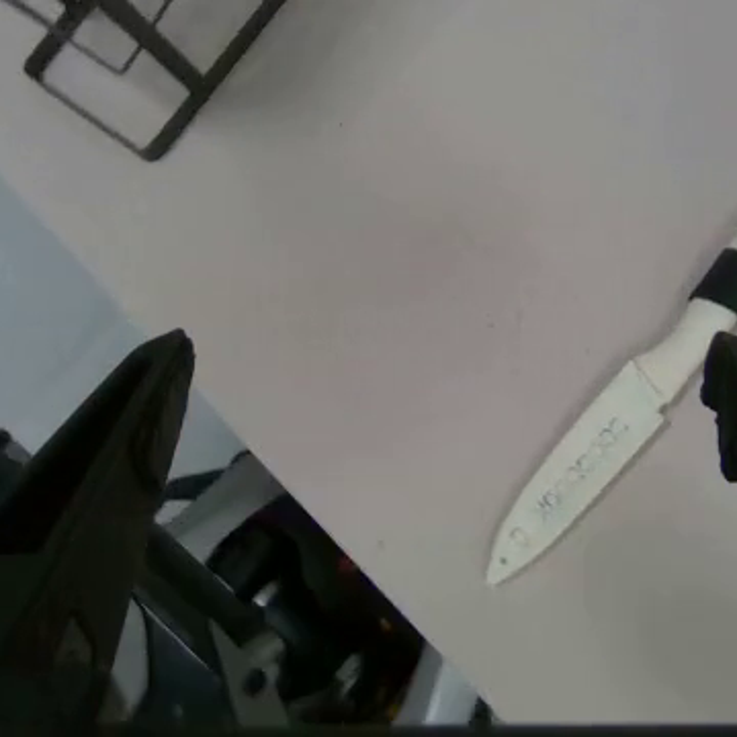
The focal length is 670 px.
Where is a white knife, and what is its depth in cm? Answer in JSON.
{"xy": [621, 420], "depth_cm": 27.8}
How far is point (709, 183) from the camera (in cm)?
28.0
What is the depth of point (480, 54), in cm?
31.8
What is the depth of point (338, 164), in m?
0.335
